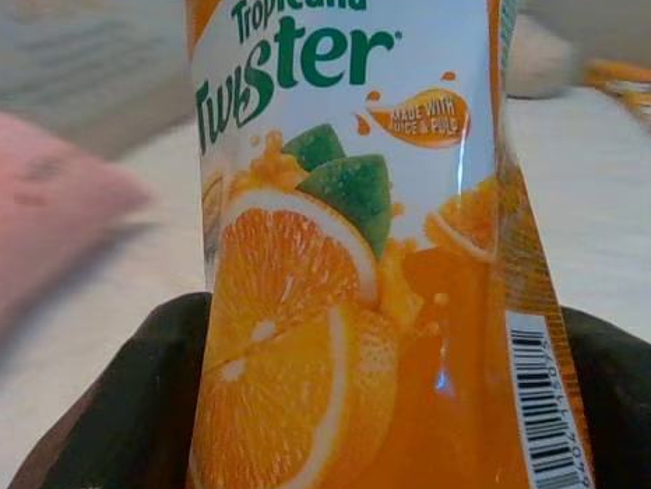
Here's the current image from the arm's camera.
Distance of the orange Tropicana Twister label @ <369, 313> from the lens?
6.3 cm
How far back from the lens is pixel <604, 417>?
6.8 cm
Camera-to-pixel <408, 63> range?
7.1 cm
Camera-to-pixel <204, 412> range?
6.8 cm
